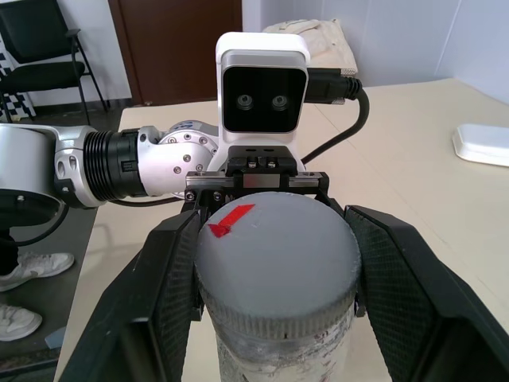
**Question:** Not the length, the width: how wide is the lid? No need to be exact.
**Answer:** About 44 mm

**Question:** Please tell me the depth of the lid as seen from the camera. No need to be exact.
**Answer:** About 84 mm

